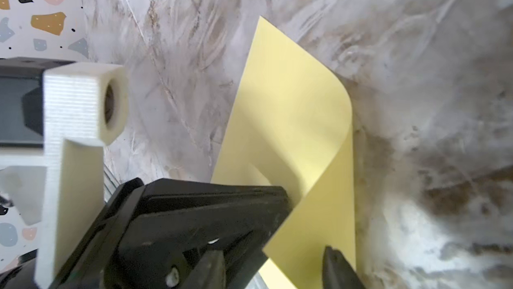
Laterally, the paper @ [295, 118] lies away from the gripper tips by 0.4 in to the right.
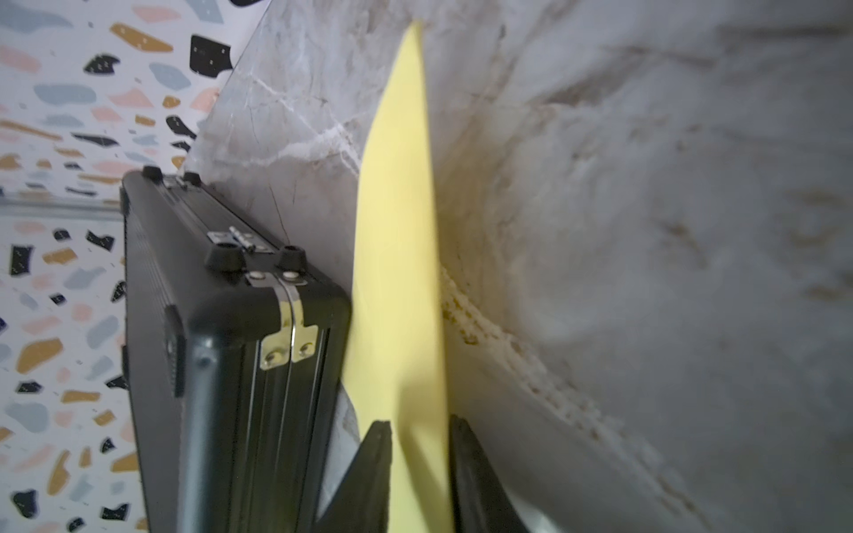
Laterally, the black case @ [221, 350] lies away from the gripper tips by 2.7 in to the left.
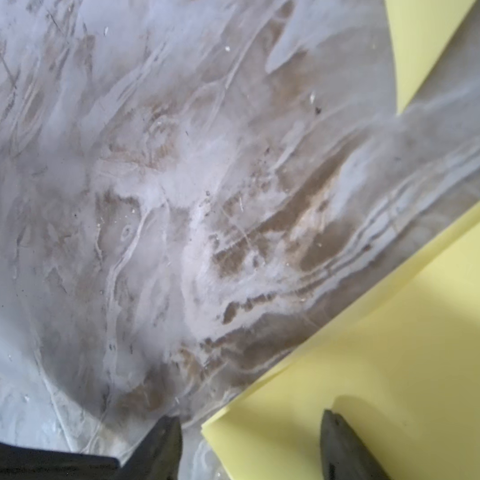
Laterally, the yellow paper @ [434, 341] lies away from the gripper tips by 1.9 in to the right.
